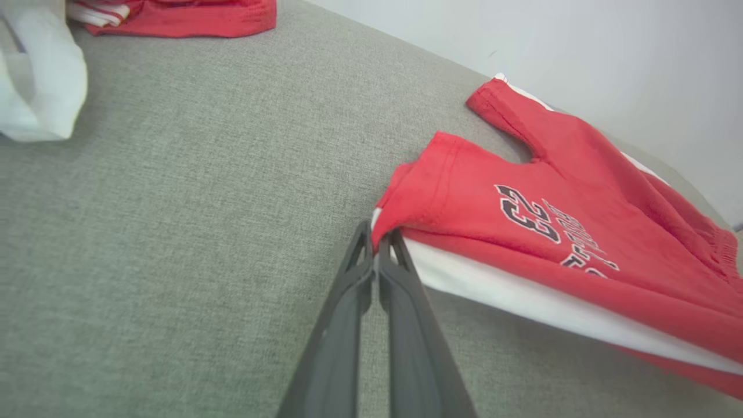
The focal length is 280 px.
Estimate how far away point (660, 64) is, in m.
0.565
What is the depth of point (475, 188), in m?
0.161
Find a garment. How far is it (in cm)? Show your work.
Pixel: (161, 18)
Opposite edges: (112, 18), (275, 18)
Size in the image = 275 - 112 = 163 px
Actual size ≈ 11.8 cm
Depth = focal length × actual size / size in the image = 280 × 11.8 / 163 = 20.3 cm
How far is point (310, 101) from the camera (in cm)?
19.6
